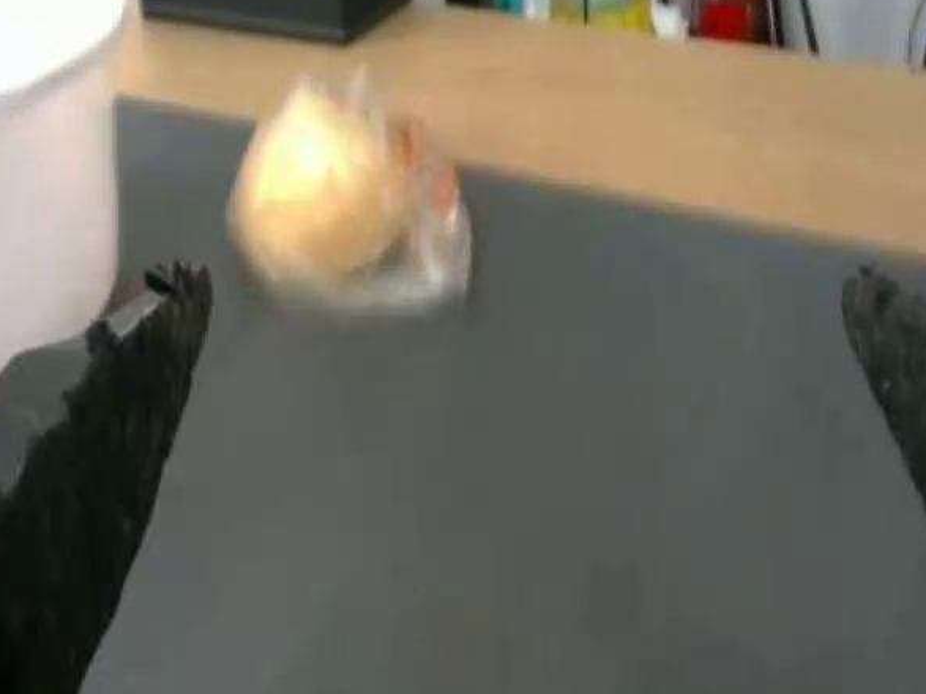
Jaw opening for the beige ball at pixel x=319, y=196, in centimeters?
7.8
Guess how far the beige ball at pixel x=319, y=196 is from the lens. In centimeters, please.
33.6
